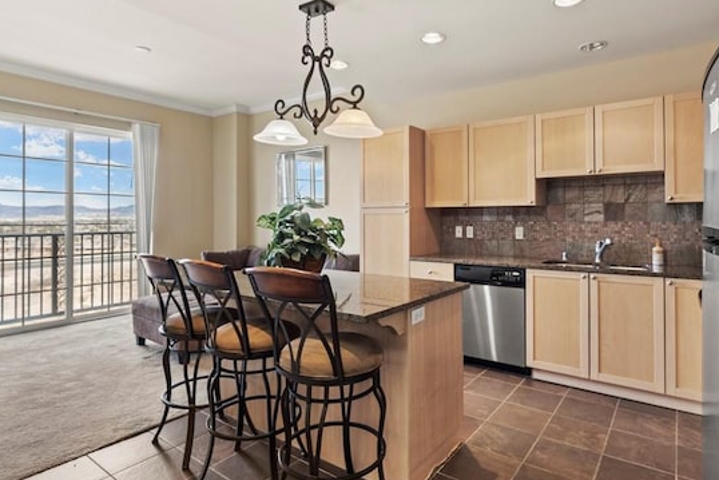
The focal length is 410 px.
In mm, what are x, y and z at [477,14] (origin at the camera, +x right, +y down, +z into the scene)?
(820, -1562, 2775)

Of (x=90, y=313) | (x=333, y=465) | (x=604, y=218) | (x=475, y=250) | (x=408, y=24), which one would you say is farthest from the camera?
(x=90, y=313)

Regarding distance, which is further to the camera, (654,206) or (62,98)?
(62,98)

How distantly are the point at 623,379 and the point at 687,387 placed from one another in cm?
37

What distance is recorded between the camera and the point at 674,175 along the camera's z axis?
2872mm

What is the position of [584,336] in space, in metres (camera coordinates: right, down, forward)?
(1.71, 0.73, 3.06)

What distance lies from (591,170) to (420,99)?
2069 mm

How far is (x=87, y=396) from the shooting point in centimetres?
313

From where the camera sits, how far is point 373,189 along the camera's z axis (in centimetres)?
423

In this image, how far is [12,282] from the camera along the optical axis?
15.9 feet

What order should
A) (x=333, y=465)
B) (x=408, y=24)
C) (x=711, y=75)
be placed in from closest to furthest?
(x=711, y=75) < (x=333, y=465) < (x=408, y=24)

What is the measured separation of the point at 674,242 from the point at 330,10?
3150mm

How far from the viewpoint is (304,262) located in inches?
92.7

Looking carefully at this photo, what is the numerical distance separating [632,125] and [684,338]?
158 cm

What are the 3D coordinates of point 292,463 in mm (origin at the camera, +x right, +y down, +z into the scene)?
(-353, 1184, 2252)

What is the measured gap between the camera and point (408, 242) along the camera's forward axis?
3986mm

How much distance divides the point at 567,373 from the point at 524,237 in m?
1.31

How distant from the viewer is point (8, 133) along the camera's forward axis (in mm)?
4677

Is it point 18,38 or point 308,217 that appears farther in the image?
point 18,38

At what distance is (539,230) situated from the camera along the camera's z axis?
12.6 ft

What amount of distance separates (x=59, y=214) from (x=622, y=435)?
19.5 ft

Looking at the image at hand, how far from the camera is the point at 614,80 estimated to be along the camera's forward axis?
3448 millimetres

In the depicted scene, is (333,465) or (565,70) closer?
(333,465)
